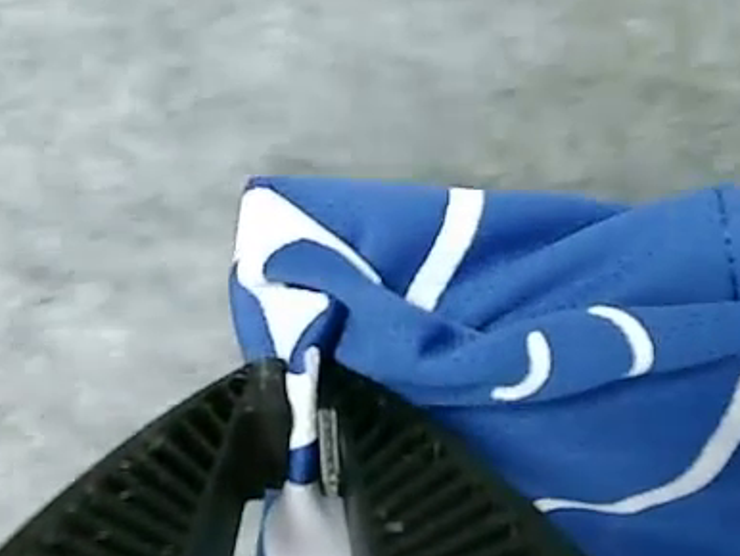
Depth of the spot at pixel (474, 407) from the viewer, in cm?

12.4 centimeters or so.

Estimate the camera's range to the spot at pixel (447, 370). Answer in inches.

4.7 inches or so.

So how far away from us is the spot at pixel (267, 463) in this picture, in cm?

Its depth is about 11.8 centimeters.

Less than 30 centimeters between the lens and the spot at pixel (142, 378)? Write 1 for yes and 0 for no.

1

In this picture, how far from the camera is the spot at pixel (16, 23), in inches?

Maybe 4.9 inches.

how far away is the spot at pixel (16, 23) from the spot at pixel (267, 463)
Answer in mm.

Roughly 73 millimeters.

